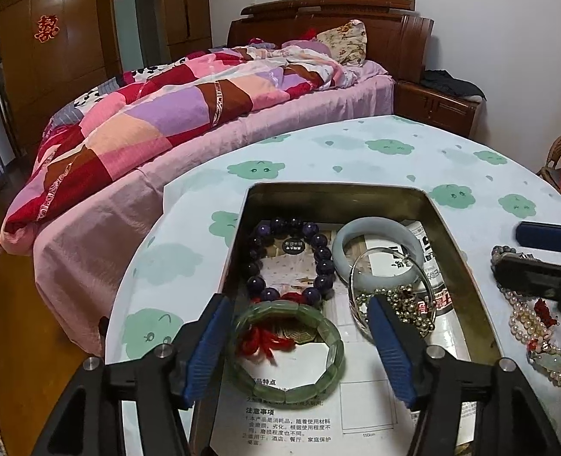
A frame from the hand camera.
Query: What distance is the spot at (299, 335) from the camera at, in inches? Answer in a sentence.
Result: The spot at (299, 335) sits 6.0 inches from the camera.
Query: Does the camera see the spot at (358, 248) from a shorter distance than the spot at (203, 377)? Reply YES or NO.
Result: NO
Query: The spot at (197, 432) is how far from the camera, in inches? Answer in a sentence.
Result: The distance between the lens and the spot at (197, 432) is 3.3 inches.
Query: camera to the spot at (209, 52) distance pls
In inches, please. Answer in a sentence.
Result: From the lens, the spot at (209, 52) is about 71.3 inches away.
